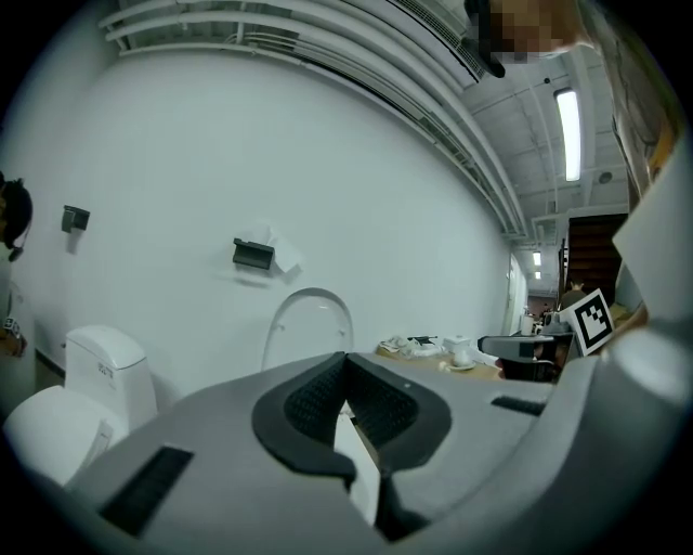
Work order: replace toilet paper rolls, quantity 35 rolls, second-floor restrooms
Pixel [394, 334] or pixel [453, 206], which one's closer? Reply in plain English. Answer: Pixel [394, 334] is in front.
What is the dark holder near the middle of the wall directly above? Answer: It is above a toilet's raised white lid or seat.
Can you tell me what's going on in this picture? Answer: A wide fisheye view past a grey gripper with black fingers shows a room with toilets along a white wall, paper holders on the wall, a cluttered table and people at the edges.
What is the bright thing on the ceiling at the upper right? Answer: It is a long, lit ceiling light.
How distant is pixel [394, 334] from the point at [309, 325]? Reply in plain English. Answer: It comes to 71 cm.
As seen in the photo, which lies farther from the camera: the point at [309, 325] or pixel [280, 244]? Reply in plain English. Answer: Pixel [280, 244], I'd say.
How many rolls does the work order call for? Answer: 35 rolls
